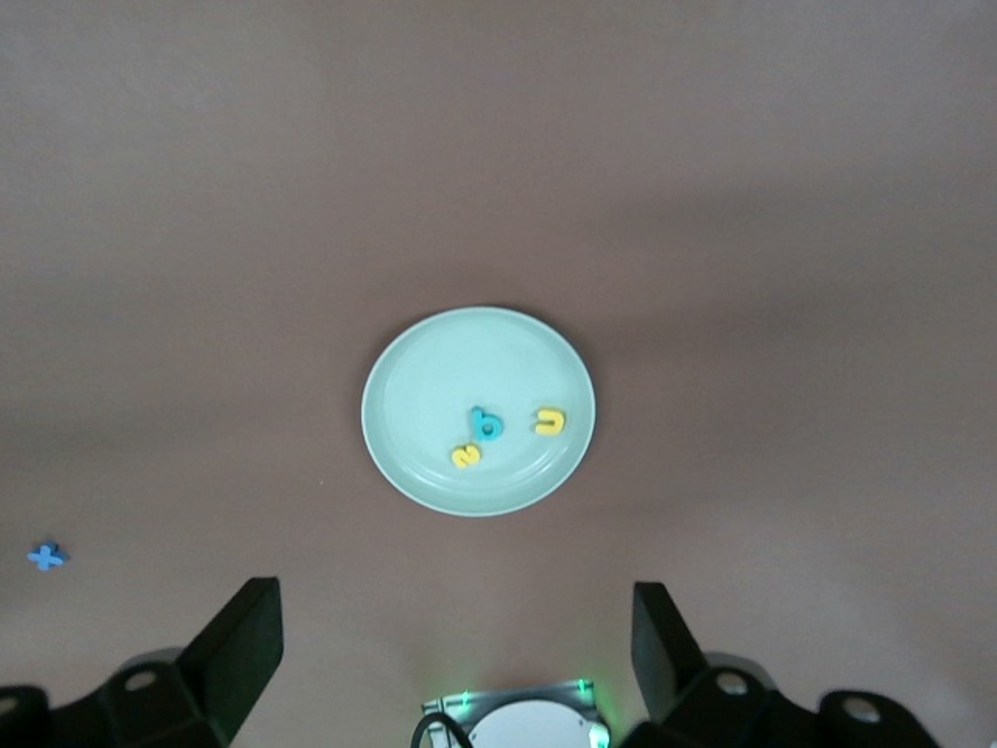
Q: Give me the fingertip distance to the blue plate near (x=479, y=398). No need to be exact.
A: 37cm
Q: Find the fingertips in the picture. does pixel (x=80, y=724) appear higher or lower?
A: lower
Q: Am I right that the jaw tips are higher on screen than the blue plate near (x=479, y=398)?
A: no
